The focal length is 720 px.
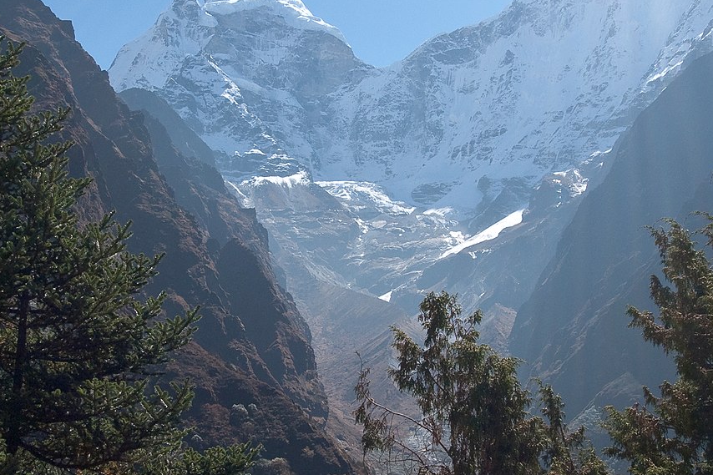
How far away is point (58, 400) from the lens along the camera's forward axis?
30.9 feet

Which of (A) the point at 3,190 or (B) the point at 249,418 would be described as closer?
(A) the point at 3,190

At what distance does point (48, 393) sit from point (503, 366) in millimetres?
7777

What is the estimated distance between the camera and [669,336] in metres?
14.7

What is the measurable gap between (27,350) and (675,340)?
445 inches

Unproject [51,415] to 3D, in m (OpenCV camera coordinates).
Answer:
(-3.97, 2.33, 9.39)

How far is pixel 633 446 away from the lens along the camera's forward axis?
41.9 feet

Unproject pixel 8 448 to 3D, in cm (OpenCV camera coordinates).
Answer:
(-449, 274, 932)

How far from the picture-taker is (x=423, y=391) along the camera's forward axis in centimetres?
1361

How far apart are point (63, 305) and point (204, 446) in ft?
199

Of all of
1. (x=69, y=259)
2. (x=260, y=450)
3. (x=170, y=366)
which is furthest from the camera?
(x=170, y=366)

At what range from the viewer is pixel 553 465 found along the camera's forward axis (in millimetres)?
13059

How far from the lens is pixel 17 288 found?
8.85m

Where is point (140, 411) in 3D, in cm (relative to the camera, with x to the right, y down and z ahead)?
(-289, 236, 967)

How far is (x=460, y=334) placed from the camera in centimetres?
1382

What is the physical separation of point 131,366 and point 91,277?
1456 mm

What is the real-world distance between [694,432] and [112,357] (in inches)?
338

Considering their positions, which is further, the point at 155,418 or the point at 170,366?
the point at 170,366

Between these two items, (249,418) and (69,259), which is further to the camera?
(249,418)

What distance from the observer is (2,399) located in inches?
362

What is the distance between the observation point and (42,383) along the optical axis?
944 centimetres

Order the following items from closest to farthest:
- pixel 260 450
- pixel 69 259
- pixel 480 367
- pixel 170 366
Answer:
pixel 69 259 < pixel 260 450 < pixel 480 367 < pixel 170 366

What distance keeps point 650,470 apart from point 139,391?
23.0 ft
